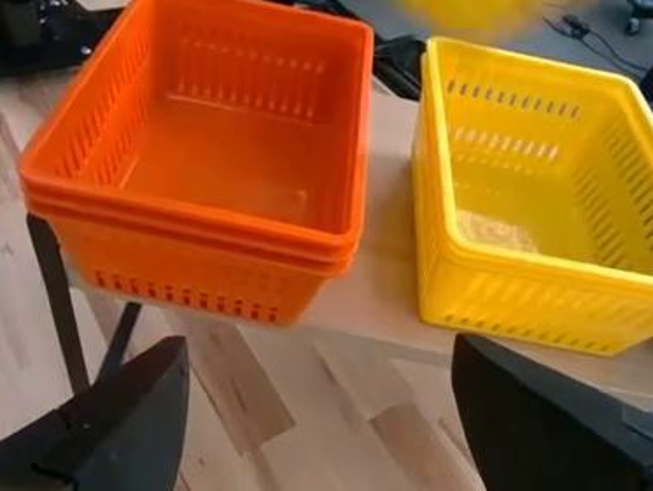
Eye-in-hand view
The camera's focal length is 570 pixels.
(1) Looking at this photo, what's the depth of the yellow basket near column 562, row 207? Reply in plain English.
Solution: In this image, the depth of the yellow basket near column 562, row 207 is roughly 32.6 cm.
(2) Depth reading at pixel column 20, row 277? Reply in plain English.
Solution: The z-distance from the camera to pixel column 20, row 277 is 40.7 cm.
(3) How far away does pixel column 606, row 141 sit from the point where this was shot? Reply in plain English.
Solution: The image puts pixel column 606, row 141 at a depth of 31.1 cm.
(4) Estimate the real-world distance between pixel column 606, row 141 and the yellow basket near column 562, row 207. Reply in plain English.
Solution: The distance from pixel column 606, row 141 to the yellow basket near column 562, row 207 is 4.0 cm.
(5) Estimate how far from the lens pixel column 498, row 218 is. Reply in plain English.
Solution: The range from the camera to pixel column 498, row 218 is 32.2 cm.
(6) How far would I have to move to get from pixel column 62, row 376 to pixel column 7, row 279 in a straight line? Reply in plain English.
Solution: Going straight from pixel column 62, row 376 to pixel column 7, row 279 covers 9.8 cm.
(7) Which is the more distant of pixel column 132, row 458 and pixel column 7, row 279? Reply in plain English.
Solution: Between pixel column 132, row 458 and pixel column 7, row 279, the one lying at greater depth is pixel column 7, row 279.
